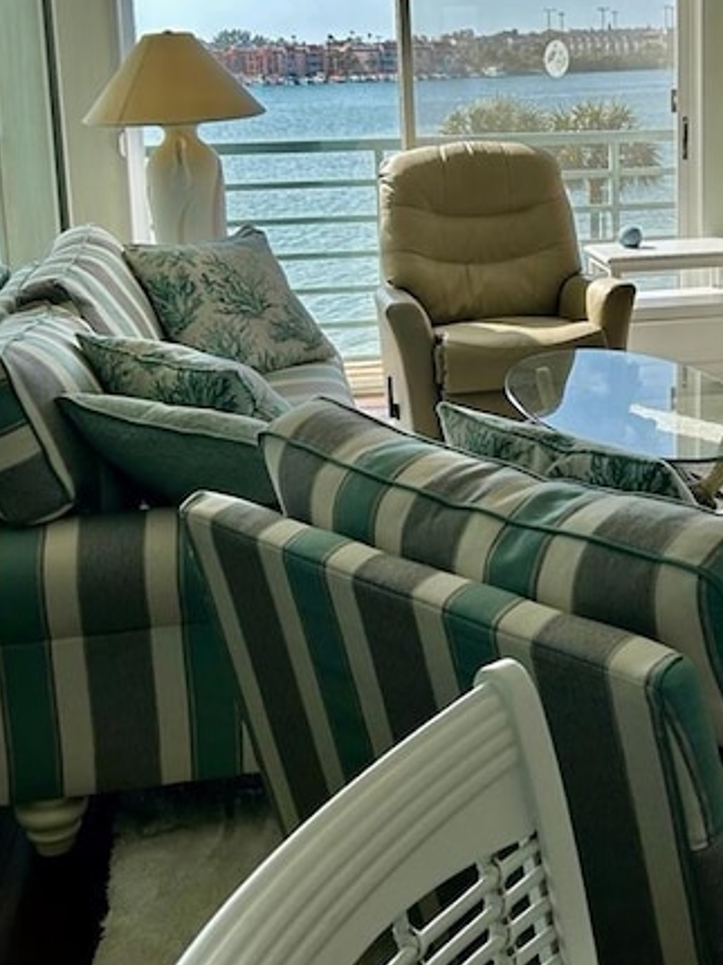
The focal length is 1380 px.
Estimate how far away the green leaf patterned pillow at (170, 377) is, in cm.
251.8
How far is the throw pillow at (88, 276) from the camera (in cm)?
338.9
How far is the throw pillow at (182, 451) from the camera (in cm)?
232.6
